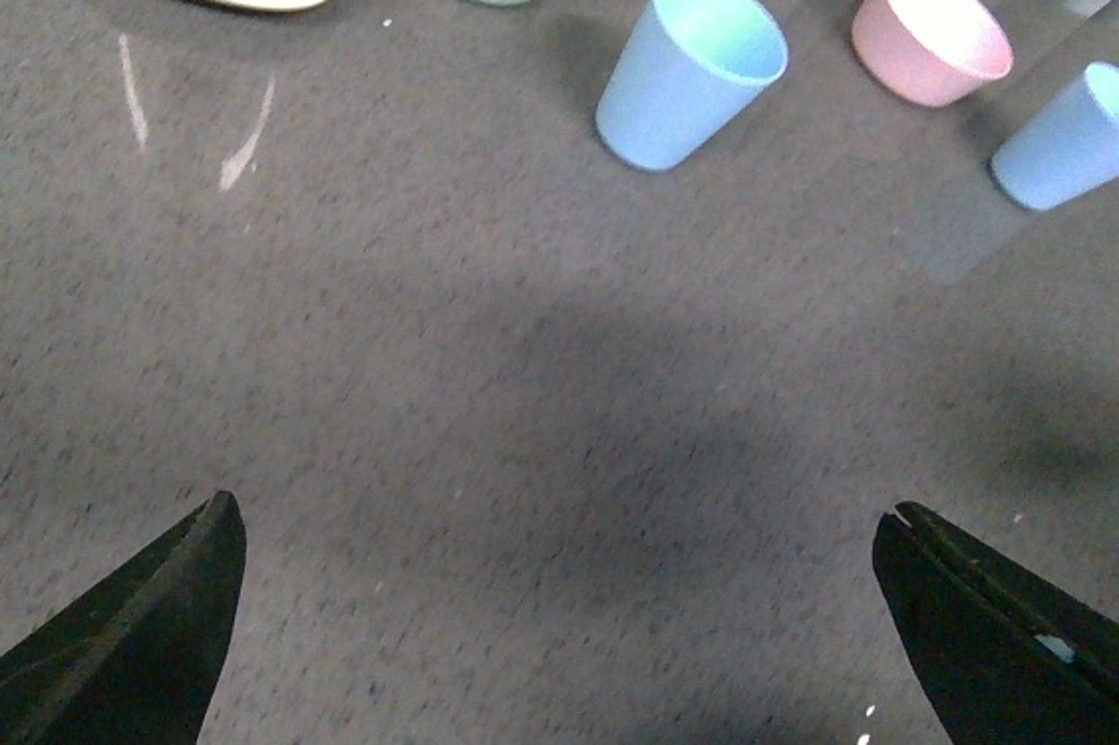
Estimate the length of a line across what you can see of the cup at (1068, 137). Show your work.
Actual size ≈ 6.3 cm
Edges: (1042, 109), (1108, 181)
Size in pixels = √((1108 - 1042)² + (181 - 109)²) = 98 px
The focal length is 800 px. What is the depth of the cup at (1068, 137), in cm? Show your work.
Depth = focal length × actual size / size in pixels = 800 × 6.3 / 98 = 51.4 cm
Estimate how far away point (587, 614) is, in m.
0.301
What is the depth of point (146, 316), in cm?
30.0
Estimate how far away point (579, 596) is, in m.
0.304
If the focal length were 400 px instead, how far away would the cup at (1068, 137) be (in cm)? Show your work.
Depth = focal length × actual size / size in pixels = 400 × 6.3 / 98 = 25.7 cm
